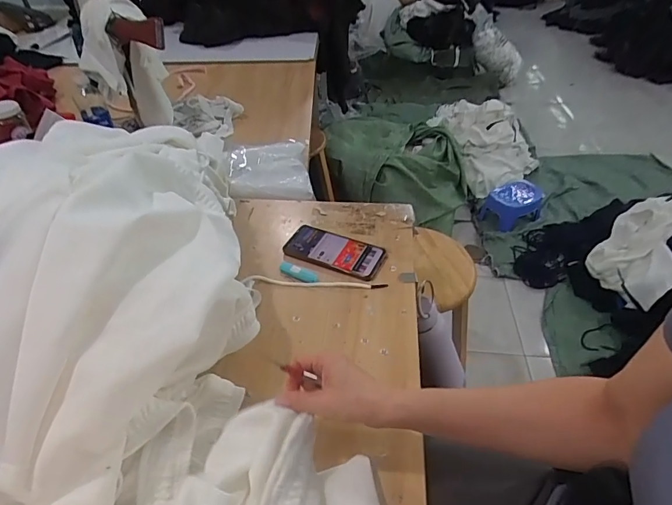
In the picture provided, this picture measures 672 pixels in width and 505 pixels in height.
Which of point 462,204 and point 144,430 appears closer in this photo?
point 144,430

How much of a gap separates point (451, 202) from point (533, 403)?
5.117 ft

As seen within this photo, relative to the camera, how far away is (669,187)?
6.893 ft

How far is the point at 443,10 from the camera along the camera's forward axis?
2.54 m

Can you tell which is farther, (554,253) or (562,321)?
(554,253)

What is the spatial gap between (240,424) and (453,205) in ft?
5.34

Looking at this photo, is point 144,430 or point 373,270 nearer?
point 144,430

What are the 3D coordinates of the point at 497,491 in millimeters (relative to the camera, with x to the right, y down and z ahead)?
(164, 242, 433)

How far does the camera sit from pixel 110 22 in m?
0.83

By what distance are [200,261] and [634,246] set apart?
5.184ft

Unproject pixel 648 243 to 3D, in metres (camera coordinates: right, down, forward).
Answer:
(1.078, -0.031, 1.472)

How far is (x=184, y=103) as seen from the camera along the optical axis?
3.874 ft

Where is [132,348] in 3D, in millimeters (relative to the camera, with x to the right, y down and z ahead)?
(-181, 85, 380)

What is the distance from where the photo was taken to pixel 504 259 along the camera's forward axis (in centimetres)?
179.9

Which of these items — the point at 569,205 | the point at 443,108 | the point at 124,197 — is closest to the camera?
the point at 124,197

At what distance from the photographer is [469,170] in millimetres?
2070

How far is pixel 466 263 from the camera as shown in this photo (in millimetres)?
1005

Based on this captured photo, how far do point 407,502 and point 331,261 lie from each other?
367 mm

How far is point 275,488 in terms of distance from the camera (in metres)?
0.39

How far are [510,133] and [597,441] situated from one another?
206.5 centimetres

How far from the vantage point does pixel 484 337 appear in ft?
4.88

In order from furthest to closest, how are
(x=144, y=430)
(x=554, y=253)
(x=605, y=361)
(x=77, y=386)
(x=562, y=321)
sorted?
(x=554, y=253), (x=562, y=321), (x=605, y=361), (x=144, y=430), (x=77, y=386)

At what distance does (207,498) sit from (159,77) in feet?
3.07
